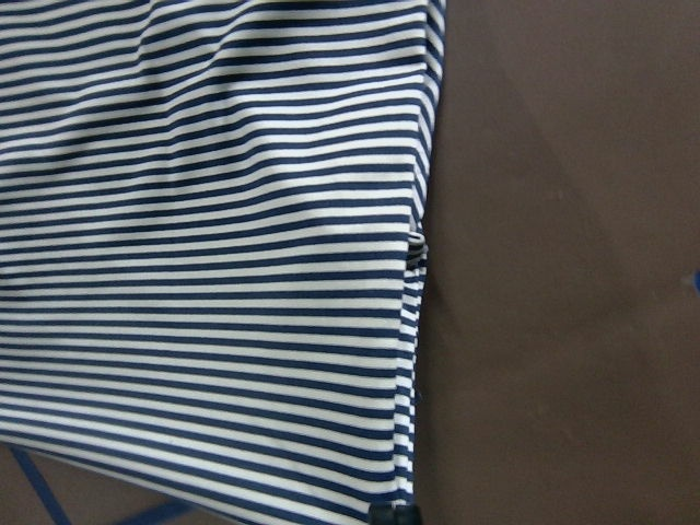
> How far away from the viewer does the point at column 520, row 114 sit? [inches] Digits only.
8.2
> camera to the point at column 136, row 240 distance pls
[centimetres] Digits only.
26.2
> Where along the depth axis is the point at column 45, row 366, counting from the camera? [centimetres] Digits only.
26.8
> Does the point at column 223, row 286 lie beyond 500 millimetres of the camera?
no
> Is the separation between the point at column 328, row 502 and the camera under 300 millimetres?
yes
